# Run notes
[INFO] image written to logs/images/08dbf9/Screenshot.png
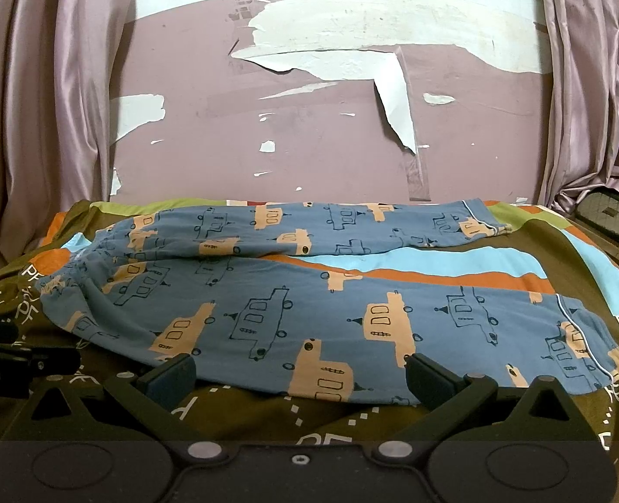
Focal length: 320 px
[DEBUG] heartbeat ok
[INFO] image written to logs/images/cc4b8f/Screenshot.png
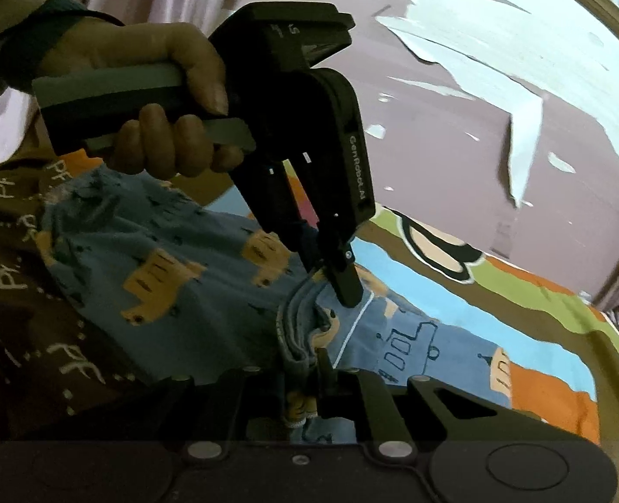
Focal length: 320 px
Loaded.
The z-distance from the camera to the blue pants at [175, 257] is 24.9 cm.
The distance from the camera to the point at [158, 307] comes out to 20.0 cm.
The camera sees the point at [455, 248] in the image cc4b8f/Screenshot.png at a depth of 45.1 cm.
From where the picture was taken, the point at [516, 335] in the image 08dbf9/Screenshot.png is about 23.7 cm away.
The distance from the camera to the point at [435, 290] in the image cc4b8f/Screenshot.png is 34.0 cm.
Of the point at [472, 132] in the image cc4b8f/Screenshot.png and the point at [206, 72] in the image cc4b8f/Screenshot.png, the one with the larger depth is the point at [472, 132] in the image cc4b8f/Screenshot.png.
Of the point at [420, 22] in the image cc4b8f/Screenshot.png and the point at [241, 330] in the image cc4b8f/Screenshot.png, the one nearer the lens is the point at [241, 330] in the image cc4b8f/Screenshot.png.
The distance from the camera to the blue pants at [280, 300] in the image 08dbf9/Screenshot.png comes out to 30.2 cm.
